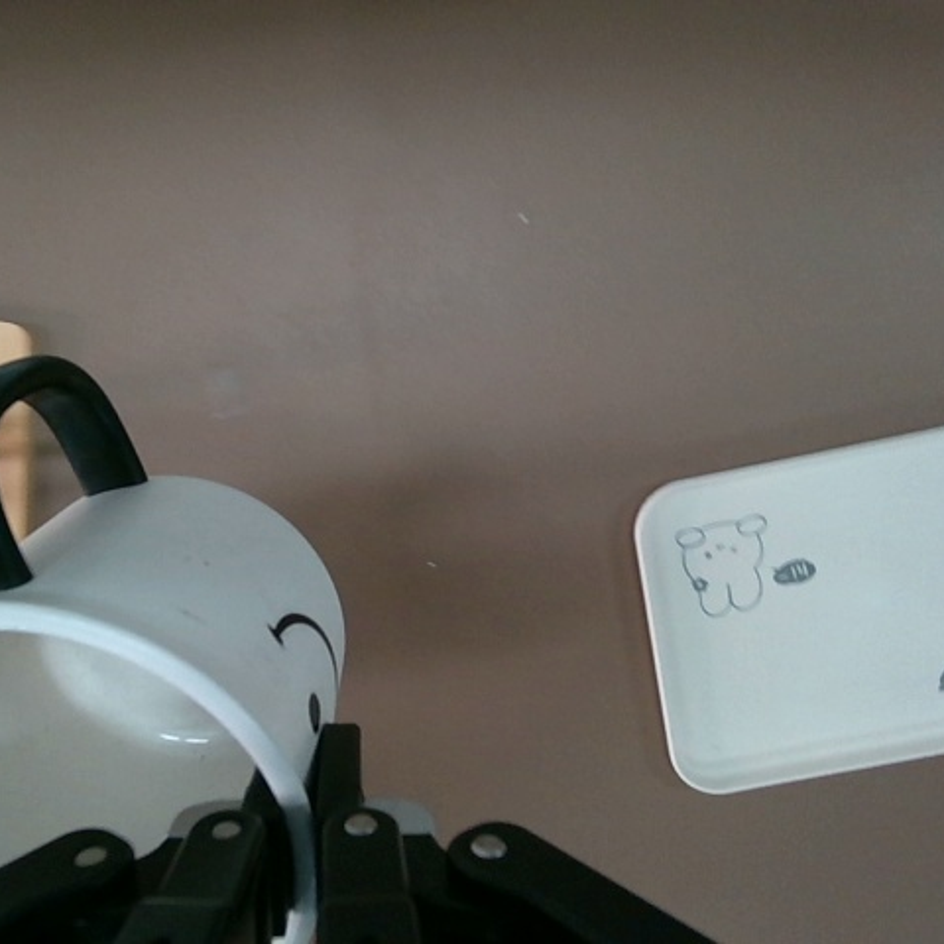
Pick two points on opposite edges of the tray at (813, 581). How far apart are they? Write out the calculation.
Actual span ≈ 22.0 cm
Edge pixels: (803, 457), (859, 767)
Span in pixels = √((859 - 803)² + (767 - 457)²) = 315 px
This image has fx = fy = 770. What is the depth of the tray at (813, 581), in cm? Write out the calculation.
Depth = focal length · actual span / span in pixels = 770 · 22.0 / 315 = 53.8 cm
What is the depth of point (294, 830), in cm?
13.1
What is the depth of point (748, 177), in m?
0.470
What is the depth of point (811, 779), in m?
0.521
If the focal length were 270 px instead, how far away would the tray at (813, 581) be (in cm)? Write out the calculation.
Depth = focal length · actual span / span in pixels = 270 · 22.0 / 315 = 18.9 cm
